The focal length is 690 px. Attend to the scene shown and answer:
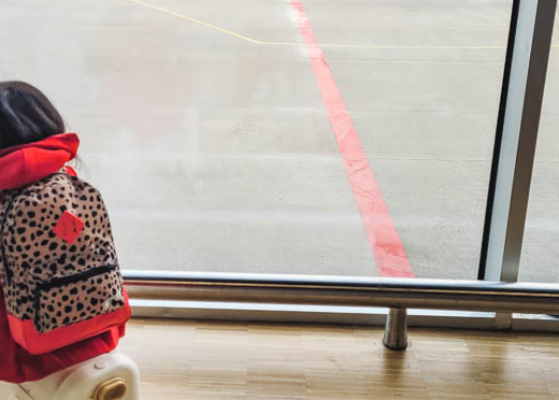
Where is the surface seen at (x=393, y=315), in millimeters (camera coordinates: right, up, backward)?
(410, -419, -2579)

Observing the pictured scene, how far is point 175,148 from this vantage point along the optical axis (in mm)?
3572

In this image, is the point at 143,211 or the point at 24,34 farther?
the point at 24,34

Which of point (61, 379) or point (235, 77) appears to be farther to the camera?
point (235, 77)

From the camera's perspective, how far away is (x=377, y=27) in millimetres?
5094

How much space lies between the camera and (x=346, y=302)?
2449mm

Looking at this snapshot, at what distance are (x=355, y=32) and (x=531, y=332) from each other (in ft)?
9.12

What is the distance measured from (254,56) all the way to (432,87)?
1.14 m

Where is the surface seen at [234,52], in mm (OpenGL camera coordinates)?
(-287, 941, -4362)

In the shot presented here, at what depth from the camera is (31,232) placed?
135 centimetres

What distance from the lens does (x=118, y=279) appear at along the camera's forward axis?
4.91 feet

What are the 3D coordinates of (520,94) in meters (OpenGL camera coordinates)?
(0.82, 0.37, -2.46)

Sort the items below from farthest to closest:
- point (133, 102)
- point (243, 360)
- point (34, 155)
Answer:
point (133, 102), point (243, 360), point (34, 155)

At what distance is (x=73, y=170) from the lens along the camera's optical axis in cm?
150

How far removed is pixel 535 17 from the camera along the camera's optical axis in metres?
2.33

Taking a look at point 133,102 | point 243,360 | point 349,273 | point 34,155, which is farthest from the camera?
point 133,102

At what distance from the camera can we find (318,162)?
12.1ft

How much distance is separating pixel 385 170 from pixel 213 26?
1623mm

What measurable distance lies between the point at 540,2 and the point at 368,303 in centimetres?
114

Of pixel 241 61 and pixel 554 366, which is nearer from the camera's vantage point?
pixel 554 366

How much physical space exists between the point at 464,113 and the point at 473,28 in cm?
120

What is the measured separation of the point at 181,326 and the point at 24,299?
1313mm

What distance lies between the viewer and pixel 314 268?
304cm
